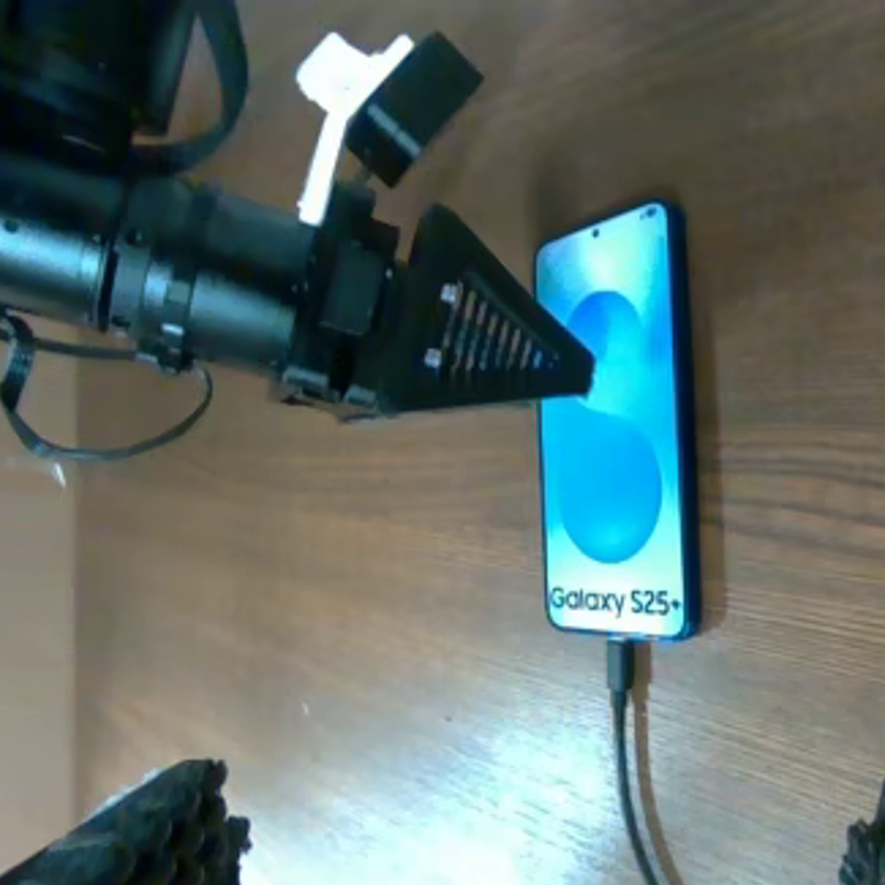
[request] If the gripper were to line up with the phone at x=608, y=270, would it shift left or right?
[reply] That's right.
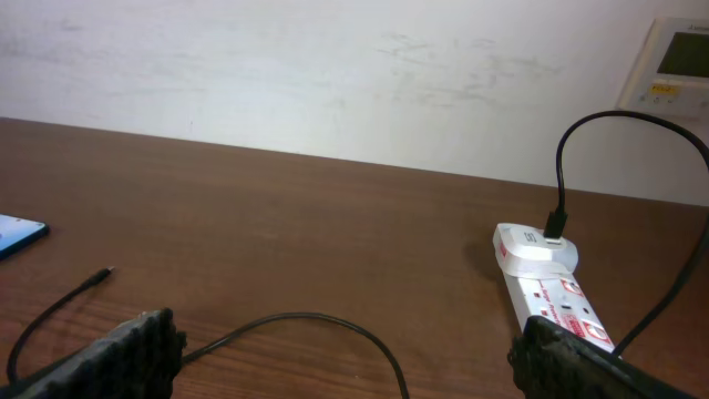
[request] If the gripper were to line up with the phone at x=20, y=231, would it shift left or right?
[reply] That's left.
